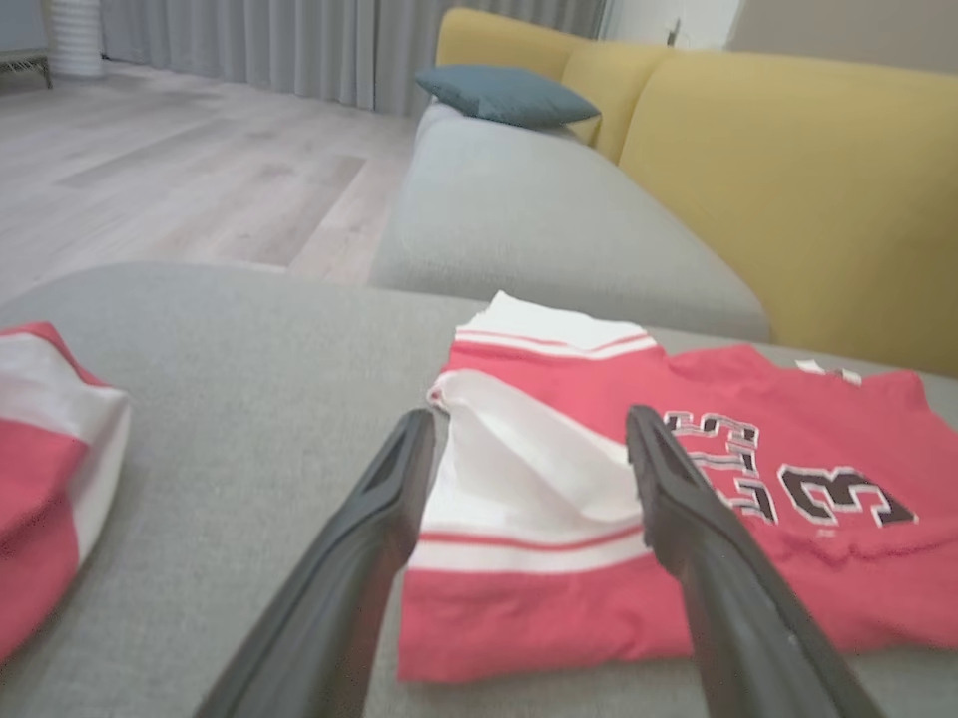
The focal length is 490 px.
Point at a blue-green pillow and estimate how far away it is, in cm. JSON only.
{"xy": [511, 96], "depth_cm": 151.3}
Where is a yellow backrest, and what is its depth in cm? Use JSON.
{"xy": [892, 190], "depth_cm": 58.2}
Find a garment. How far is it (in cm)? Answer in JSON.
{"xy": [5, 420], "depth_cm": 16.6}
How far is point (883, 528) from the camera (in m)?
0.267
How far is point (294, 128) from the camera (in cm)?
236.7
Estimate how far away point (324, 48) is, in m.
3.022
